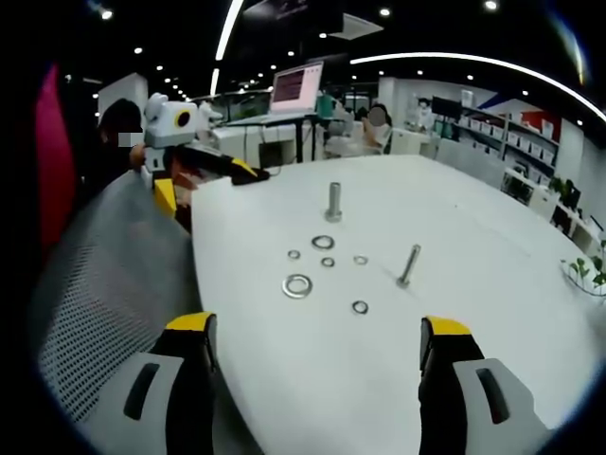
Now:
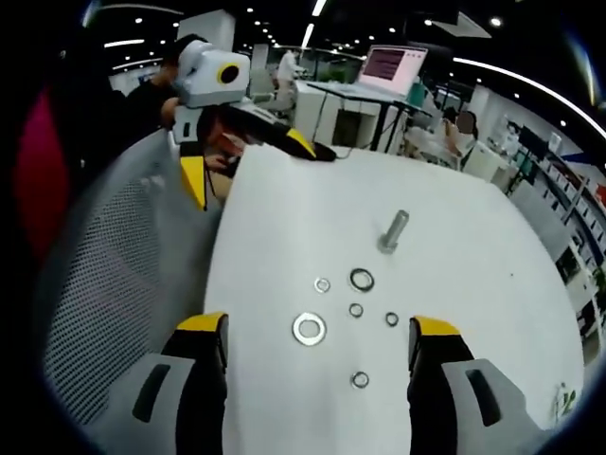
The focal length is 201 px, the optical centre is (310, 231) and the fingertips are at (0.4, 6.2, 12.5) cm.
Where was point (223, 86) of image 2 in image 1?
[180, 129]
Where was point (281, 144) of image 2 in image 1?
[229, 172]
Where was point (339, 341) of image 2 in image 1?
[325, 287]
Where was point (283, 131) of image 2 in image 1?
[228, 160]
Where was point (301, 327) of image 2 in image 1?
[289, 287]
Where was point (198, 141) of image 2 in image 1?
[166, 171]
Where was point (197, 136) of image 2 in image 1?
[164, 167]
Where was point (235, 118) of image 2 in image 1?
[189, 156]
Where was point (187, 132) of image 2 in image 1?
[156, 164]
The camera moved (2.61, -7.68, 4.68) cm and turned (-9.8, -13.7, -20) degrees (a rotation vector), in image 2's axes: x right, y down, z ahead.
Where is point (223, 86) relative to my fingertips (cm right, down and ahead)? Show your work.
Match in image 1: (180, 129)
Lens distortion: too large to triangulate
Estimated depth ≈ 15.8 cm
Right of the camera ≈ -9.3 cm
Down from the camera ≈ -15.4 cm
Offset = (right, down, depth) − fingertips = (-9.3, -15.4, 15.8) − (0.4, 6.2, 12.5) = (-9.7, -21.6, 3.3) cm
Between the fingers? no
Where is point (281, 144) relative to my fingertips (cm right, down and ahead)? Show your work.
Match in image 1: (229, 172)
Lens distortion: too large to triangulate
Estimated depth ≈ 22.4 cm
Right of the camera ≈ -3.5 cm
Down from the camera ≈ -10.4 cm
Offset = (right, down, depth) − fingertips = (-3.5, -10.4, 22.4) − (0.4, 6.2, 12.5) = (-3.9, -16.6, 9.9) cm
Between the fingers? no
